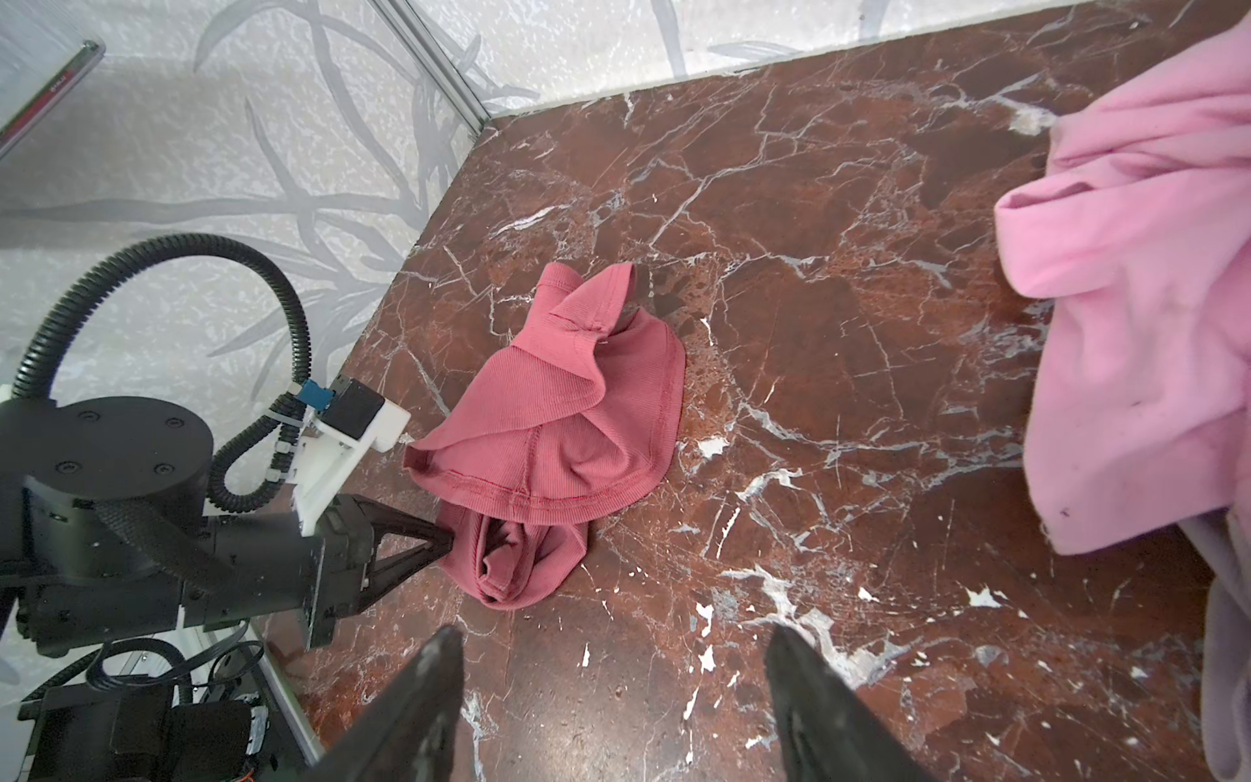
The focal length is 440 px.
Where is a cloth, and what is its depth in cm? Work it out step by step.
Location: (549, 449)
Edge pixels: (450, 573), (649, 313)
Apparent span = sqrt((649 - 450)^2 + (573 - 313)^2) = 327 px
Physical span: about 25.0 cm
Depth = focal length * physical span / apparent span = 440 * 25.0 / 327 = 33.6 cm
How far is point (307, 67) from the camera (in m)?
0.58
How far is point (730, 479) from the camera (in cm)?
29.6
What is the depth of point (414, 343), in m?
0.55
